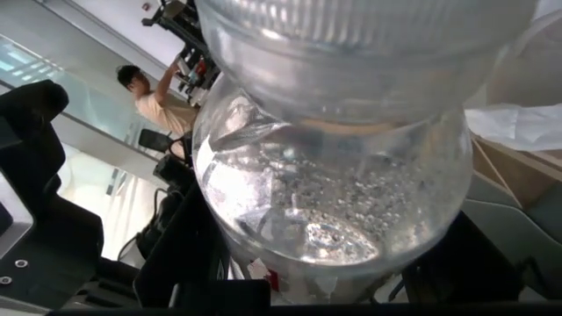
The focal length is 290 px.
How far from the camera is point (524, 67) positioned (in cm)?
51.2

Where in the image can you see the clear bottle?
[334,175]

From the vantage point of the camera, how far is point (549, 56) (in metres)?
0.489

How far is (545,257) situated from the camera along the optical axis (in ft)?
2.600

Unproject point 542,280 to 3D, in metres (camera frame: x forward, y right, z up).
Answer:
(0.781, 0.745, -0.357)

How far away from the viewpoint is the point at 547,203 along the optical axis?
2.756 feet

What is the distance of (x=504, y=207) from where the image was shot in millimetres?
922

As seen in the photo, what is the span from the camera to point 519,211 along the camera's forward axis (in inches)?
34.82

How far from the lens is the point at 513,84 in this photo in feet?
1.687

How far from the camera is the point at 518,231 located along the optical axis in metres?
0.866
